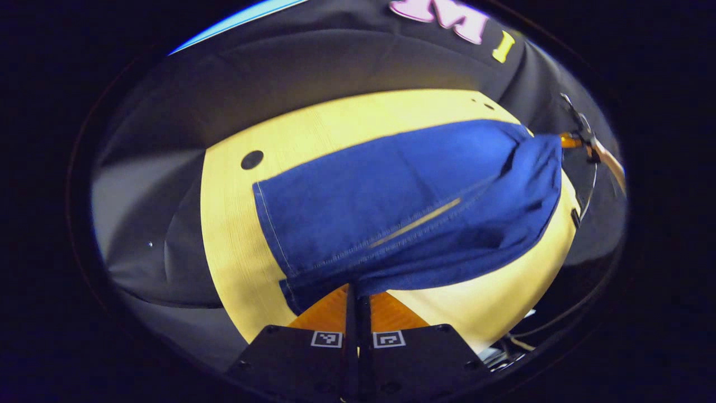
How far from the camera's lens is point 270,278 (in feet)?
0.702

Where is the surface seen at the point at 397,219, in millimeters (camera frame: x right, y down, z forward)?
(55, 22, 240)

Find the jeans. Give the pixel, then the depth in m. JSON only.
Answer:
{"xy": [403, 207], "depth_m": 0.248}

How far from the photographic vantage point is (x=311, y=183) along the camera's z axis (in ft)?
0.891

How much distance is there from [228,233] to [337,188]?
0.204 metres

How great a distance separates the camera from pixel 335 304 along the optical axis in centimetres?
10.4

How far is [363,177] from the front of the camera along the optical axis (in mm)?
275

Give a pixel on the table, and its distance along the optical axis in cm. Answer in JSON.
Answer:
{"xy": [235, 224], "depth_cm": 24.8}

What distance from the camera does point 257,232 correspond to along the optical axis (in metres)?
0.243

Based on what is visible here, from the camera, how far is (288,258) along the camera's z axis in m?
0.219

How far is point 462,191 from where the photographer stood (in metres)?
0.257

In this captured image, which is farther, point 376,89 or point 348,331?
point 376,89

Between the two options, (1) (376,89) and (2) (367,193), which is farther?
(1) (376,89)

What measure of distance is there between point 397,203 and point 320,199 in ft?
0.368

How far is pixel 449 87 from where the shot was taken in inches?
16.52

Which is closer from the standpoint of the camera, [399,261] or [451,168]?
[399,261]

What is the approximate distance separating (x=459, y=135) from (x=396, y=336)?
0.412 metres

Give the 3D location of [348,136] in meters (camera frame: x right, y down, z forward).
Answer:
(-0.018, -0.152, 0.325)

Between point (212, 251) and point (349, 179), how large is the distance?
0.278 m
